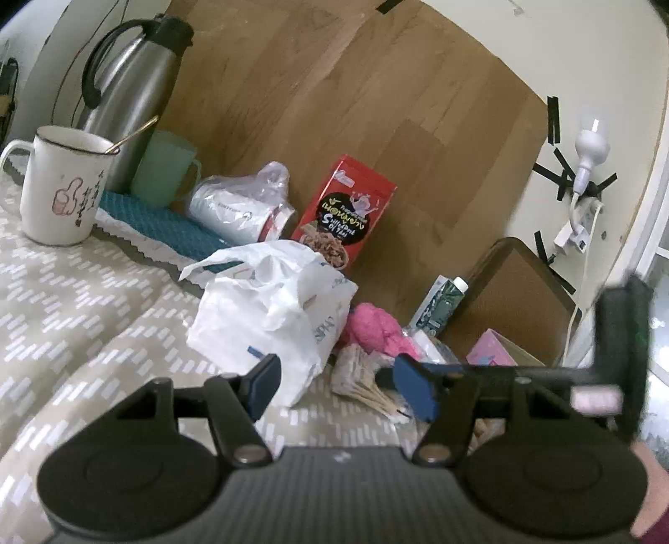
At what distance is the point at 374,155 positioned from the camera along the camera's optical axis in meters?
0.452

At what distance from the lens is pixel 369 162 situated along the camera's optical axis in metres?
0.455

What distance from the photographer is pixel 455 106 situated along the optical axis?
42.6cm

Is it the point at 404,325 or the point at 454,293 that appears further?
the point at 404,325

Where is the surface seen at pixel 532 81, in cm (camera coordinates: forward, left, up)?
(41.9, -36.8, 39.9)

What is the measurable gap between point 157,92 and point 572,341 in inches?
38.35

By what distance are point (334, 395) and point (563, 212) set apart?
0.598 meters

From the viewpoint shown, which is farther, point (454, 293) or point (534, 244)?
point (534, 244)

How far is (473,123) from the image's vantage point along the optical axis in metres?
0.438

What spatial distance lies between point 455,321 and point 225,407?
1.731ft

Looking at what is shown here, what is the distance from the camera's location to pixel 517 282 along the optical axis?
53.1 centimetres

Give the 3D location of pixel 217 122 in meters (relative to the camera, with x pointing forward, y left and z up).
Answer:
(0.407, 0.195, 0.256)

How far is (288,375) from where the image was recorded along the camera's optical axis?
17.6cm

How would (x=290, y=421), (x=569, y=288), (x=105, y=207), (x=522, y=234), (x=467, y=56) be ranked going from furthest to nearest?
1. (x=569, y=288)
2. (x=522, y=234)
3. (x=467, y=56)
4. (x=105, y=207)
5. (x=290, y=421)

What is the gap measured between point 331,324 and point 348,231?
0.181m

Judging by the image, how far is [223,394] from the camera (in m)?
0.088

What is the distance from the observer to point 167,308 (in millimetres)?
200

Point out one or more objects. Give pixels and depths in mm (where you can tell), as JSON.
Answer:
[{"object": "white mug", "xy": [62, 188]}, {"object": "red box", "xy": [345, 213], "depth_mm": 371}]
